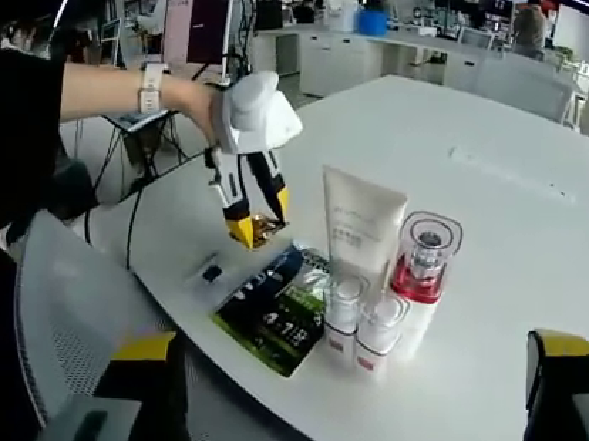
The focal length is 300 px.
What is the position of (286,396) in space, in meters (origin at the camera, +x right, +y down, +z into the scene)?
(-0.015, 0.163, 0.247)

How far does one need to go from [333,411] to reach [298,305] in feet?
0.409

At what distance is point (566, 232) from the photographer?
1.135ft

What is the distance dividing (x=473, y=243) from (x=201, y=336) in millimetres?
368

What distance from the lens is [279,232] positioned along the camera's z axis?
423mm

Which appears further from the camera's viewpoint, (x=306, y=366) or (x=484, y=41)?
(x=484, y=41)

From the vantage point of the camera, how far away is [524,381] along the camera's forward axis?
205 millimetres

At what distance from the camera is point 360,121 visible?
28.04 inches

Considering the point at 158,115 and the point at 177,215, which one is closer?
the point at 177,215

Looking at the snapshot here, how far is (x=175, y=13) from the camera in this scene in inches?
25.09

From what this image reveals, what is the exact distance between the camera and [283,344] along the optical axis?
0.287 m

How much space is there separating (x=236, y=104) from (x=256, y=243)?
18.3 centimetres

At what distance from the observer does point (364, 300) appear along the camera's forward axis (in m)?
0.192

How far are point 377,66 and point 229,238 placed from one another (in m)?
2.764

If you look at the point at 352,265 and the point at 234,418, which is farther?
the point at 234,418

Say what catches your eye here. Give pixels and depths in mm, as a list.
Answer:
- round table [572, 248]: 320 mm
- sachet [276, 307]: 323 mm
- white tube [362, 226]: 192 mm
- gold pack [256, 231]: 374 mm

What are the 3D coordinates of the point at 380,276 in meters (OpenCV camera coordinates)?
(0.059, 0.040, 0.201)

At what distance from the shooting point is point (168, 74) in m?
0.257
